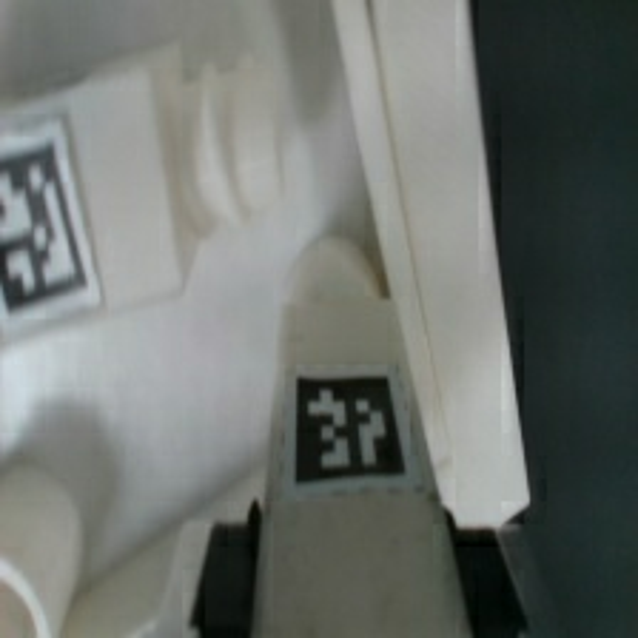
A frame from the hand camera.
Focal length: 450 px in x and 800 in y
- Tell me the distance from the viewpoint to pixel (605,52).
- Around 0.137 m.
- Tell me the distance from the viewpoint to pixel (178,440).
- Around 0.152 m.
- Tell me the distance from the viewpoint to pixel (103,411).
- Around 0.148 m.
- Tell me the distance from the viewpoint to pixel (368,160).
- Around 0.112 m.
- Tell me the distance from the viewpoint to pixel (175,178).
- Around 0.107 m.
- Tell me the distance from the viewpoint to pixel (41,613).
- Around 0.134 m.
